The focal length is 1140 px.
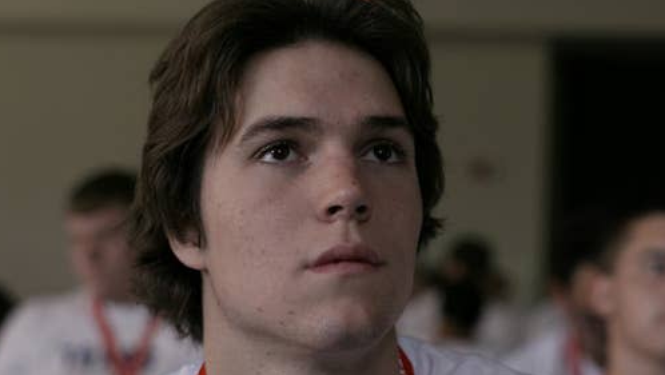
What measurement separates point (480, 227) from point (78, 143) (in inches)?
144

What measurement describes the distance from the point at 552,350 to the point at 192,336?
2812 millimetres

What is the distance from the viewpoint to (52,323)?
4565 millimetres

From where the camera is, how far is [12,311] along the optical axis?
22.9 ft

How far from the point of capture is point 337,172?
6.27 ft

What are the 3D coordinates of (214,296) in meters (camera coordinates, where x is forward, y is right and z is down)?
(2.14, -0.22, 0.21)

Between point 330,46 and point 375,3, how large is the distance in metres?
0.15

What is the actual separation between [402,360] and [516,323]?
607 cm

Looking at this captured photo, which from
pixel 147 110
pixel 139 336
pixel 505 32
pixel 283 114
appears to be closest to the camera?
pixel 283 114

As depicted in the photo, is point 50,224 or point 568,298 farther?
point 50,224

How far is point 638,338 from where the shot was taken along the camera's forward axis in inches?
129

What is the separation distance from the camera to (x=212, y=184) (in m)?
2.07

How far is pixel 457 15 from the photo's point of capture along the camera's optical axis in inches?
379

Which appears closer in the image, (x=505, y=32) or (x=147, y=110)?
(x=147, y=110)

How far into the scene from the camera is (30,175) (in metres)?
10.2

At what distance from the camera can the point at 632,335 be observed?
3.30 meters

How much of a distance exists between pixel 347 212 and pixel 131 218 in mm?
745

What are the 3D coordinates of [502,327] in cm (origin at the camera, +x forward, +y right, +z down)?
(760, 114, 94)

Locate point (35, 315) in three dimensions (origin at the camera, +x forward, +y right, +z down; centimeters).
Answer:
(463, -121, 52)

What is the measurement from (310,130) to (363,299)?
1.03ft

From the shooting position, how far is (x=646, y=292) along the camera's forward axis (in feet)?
10.9

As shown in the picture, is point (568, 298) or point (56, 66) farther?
point (56, 66)

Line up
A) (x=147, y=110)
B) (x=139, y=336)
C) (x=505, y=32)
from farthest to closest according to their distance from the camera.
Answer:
(x=505, y=32) → (x=139, y=336) → (x=147, y=110)
